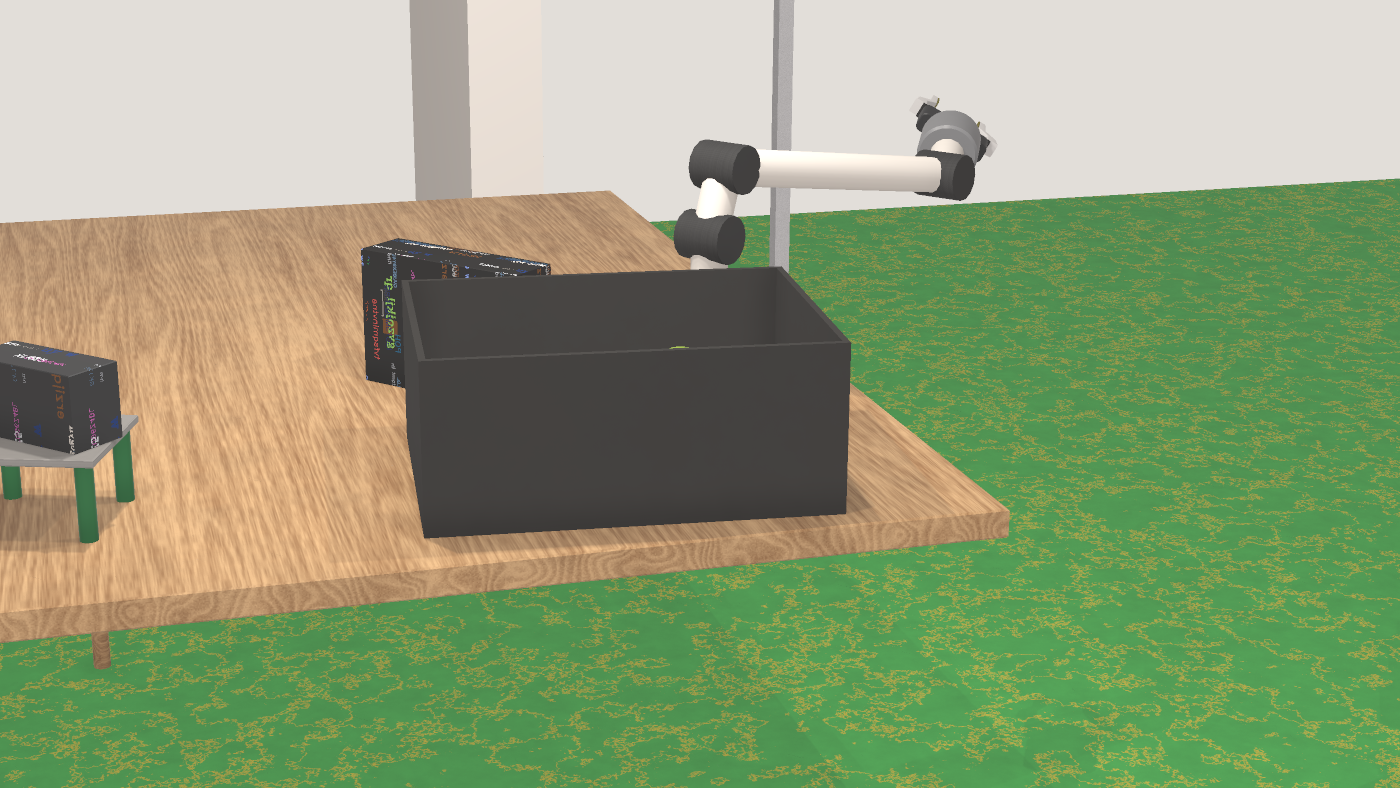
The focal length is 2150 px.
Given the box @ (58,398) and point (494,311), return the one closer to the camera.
The box @ (58,398)

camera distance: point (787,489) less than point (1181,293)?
Yes

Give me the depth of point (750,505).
About 6.6 feet

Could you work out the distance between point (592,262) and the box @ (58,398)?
About 3.8 feet

